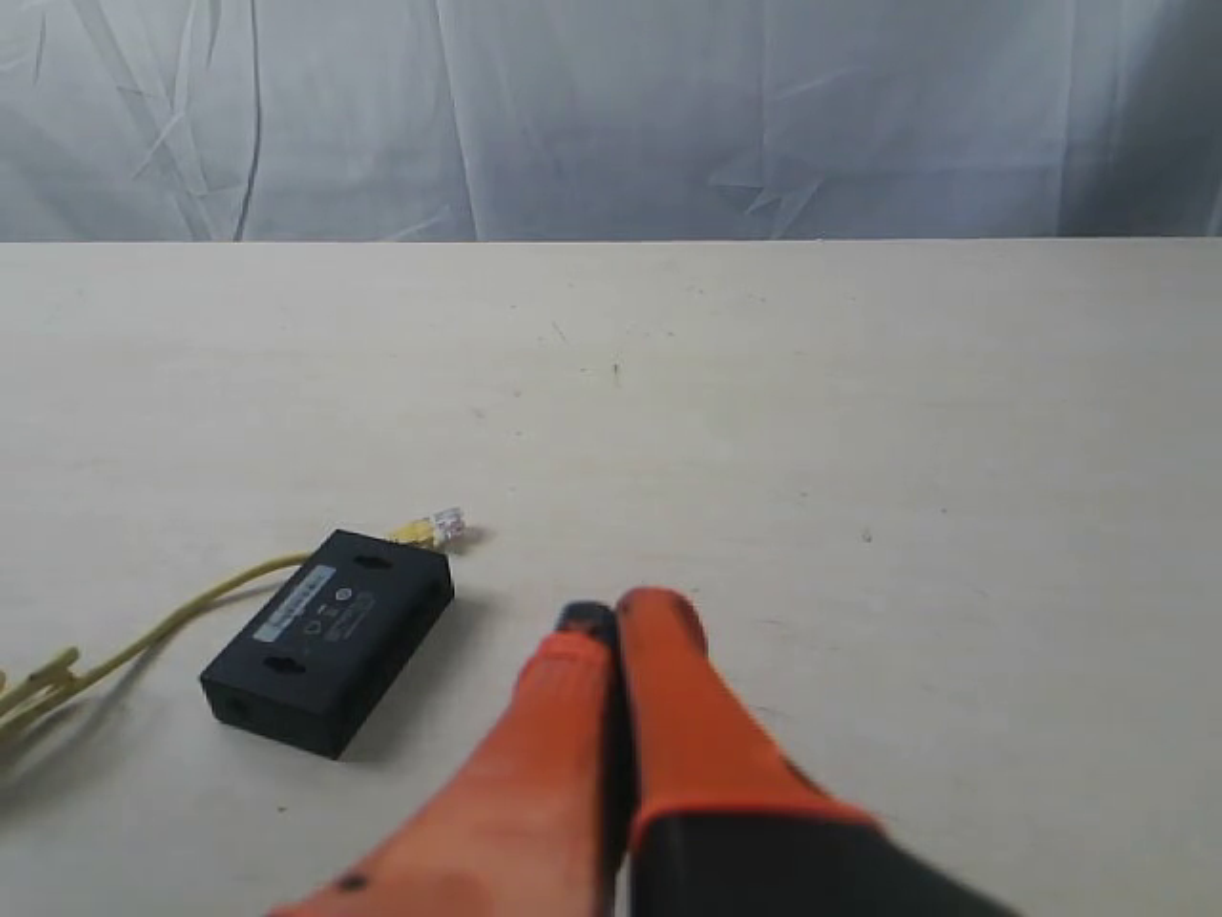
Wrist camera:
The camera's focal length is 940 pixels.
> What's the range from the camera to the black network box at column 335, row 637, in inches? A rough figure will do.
14 inches
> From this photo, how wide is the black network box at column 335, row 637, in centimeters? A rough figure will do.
6 centimeters
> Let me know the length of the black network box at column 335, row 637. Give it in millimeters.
88 millimeters
